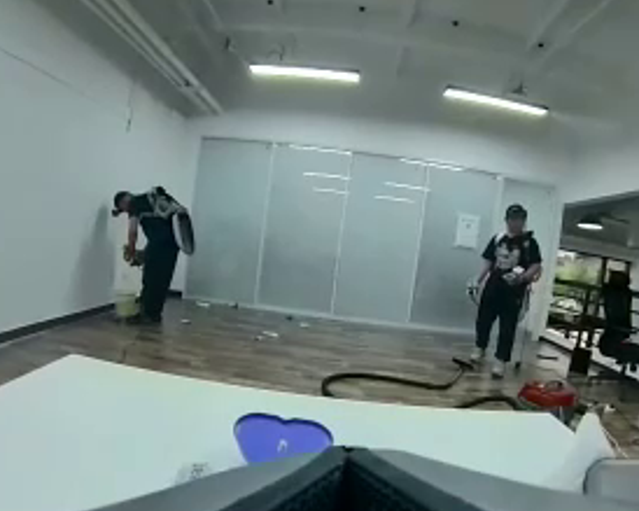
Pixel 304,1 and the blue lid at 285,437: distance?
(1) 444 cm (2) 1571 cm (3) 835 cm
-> (1)
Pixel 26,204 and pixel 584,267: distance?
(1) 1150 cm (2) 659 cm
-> (2)
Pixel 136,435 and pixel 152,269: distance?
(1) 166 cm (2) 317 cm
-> (2)
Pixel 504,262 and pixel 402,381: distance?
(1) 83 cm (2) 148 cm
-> (2)
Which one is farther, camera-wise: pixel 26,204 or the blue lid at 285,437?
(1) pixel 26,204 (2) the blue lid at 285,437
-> (1)
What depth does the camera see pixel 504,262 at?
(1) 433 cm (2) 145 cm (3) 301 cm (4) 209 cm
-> (3)
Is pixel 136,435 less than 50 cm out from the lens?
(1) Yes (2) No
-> (1)
